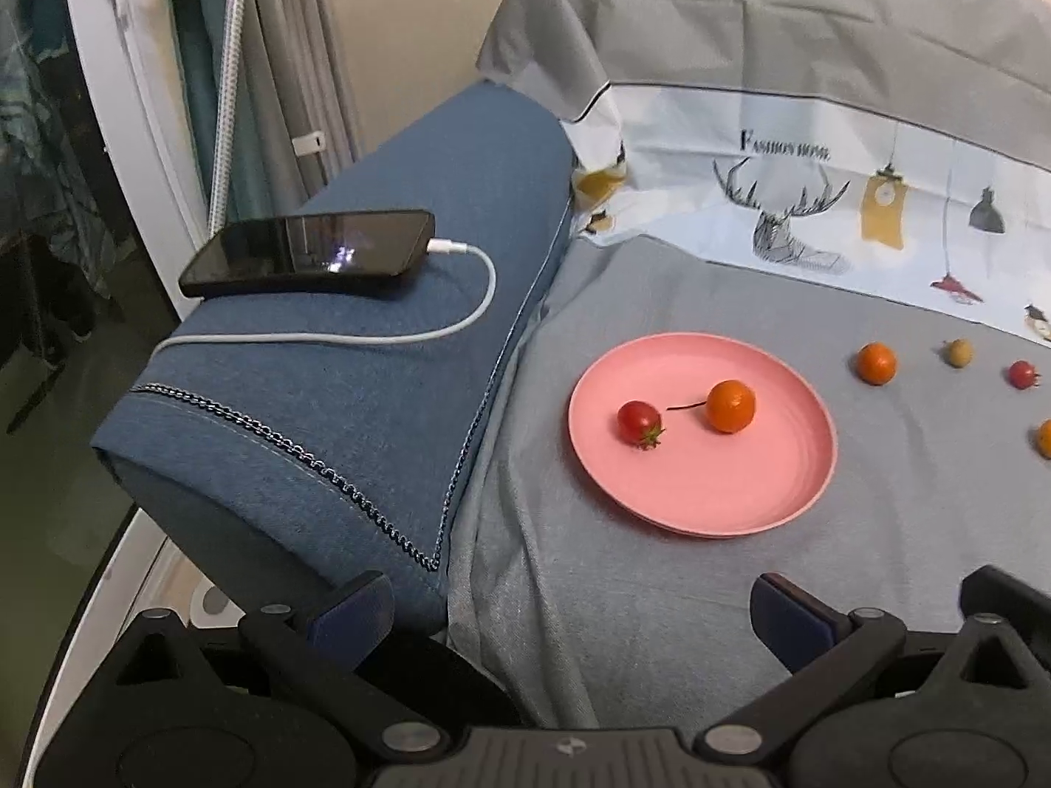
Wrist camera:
Carrying the black phone to the pink plate seen at (707, 481) means a horizontal move to the right in the frame.
In this picture, the black phone is positioned, with respect to the orange fruit seen at (731, 402), to the left.
Carrying the red cherry tomato seen at (641, 428) to the black phone means a horizontal move to the left in the frame.
Toward the orange fruit seen at (731, 402), the black phone must move in the image in this vertical direction: down.
Sliding the black phone over to the red cherry tomato seen at (641, 428) would move it in the image in this vertical direction: down.
